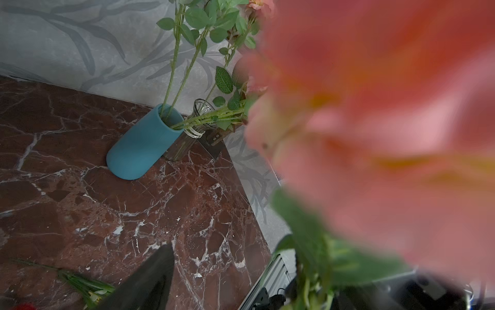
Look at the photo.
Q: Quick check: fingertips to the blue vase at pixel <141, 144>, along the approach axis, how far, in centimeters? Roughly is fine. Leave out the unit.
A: 29
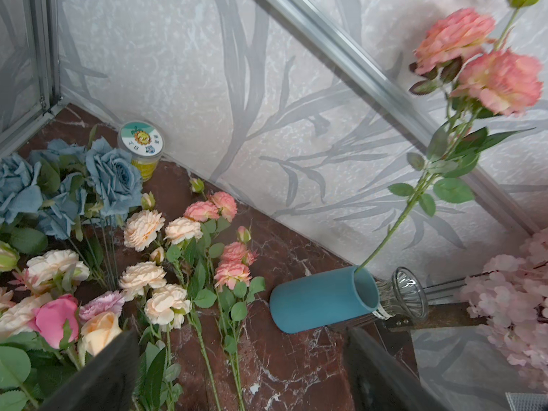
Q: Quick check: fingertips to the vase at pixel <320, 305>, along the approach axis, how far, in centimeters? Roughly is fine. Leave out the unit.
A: 25
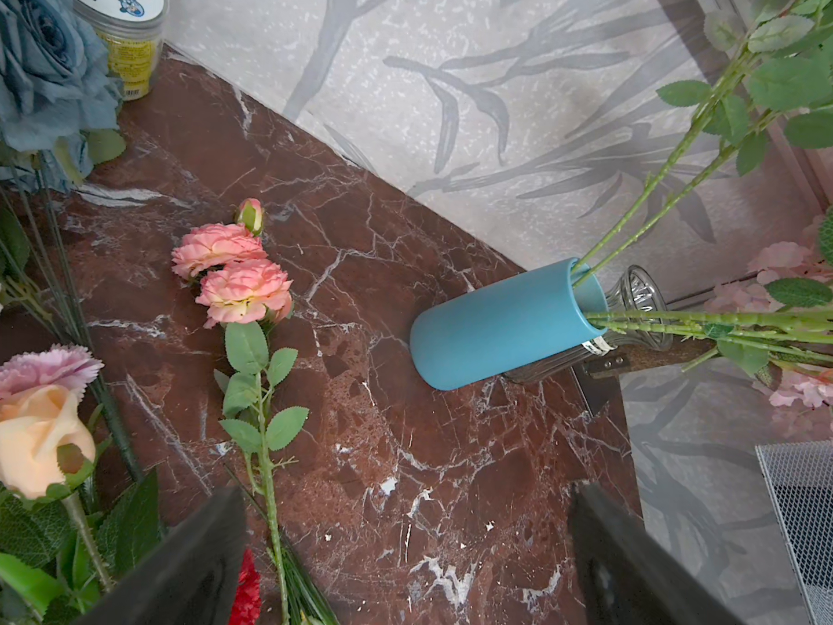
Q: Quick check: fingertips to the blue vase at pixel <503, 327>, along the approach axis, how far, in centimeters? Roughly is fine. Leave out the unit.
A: 26
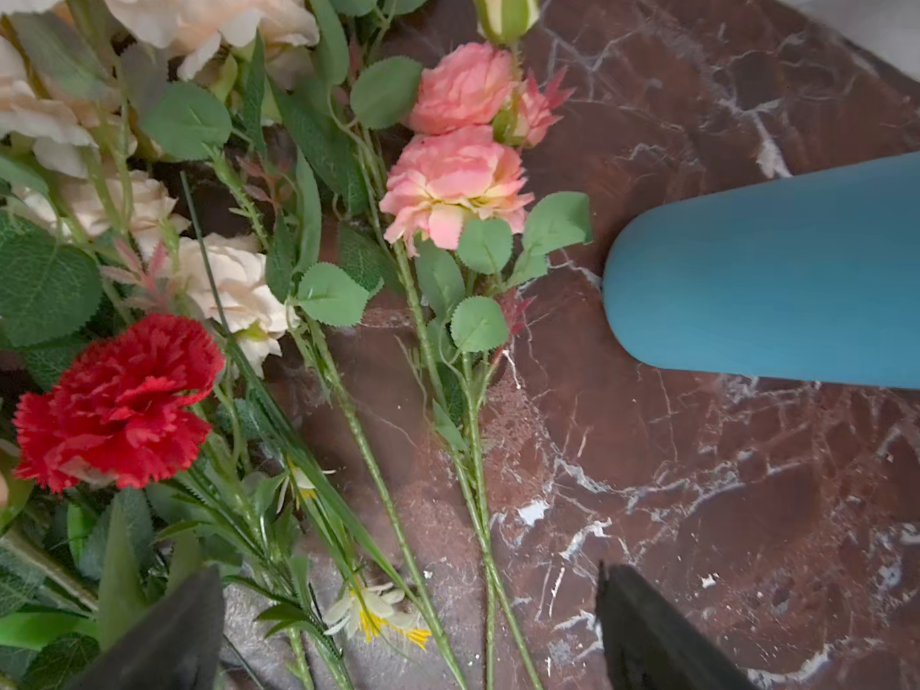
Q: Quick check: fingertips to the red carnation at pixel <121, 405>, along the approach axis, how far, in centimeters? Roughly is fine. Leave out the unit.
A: 6
